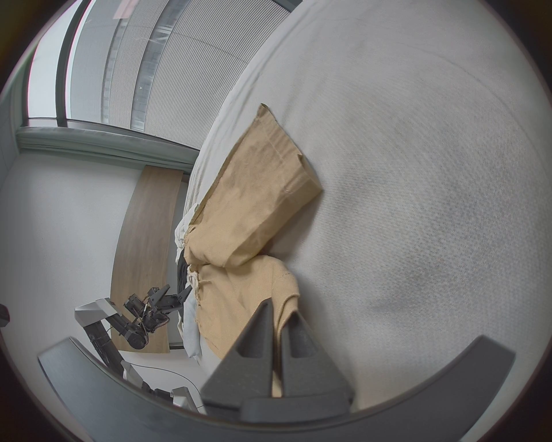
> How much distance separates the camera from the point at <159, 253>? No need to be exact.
approx. 89 cm
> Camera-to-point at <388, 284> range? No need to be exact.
approx. 7 cm
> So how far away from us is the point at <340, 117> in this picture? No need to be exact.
approx. 10 cm
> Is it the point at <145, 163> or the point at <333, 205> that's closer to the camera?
the point at <333, 205>
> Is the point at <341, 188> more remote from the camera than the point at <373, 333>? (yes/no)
yes
